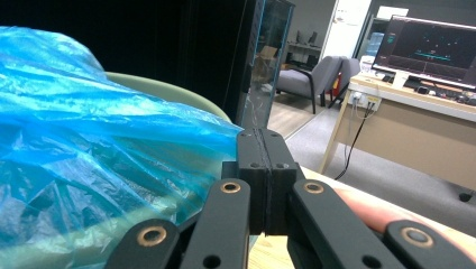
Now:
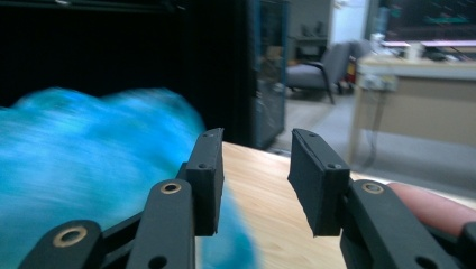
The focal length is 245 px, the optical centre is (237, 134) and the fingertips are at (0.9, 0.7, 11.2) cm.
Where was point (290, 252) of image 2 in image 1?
[278, 249]
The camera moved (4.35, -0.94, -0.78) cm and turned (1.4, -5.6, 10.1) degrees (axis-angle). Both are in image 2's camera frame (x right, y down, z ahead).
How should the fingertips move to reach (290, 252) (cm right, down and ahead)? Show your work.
Same point in image 1: (278, 249)
Lens distortion: small
With the camera's turn undone = (278, 249) rotated by (-1.4, 5.6, -10.1) degrees = (325, 248)
Shift in x = 325 − 290 = 35 px
Pixels from centre = 325 − 237 = 88 px
Depth = (focal length × move right − pixels from centre × move ahead) ÷ shift = (245 × 4.35 − 88 × (-0.78)) ÷ 35 = (1065.75 − (-68.64)) ÷ 35 = 1134.39 ÷ 35 = 32.4 cm
Right of the camera ≈ 7.1 cm
Down from the camera ≈ 15.8 cm
From the fingertips = (right, down, depth) − fingertips = (7.1, 15.8, 32.4) − (0.9, 0.7, 11.2) = (6.2, 15.1, 21.2) cm
If I closed now, would that point be between the fingertips? no
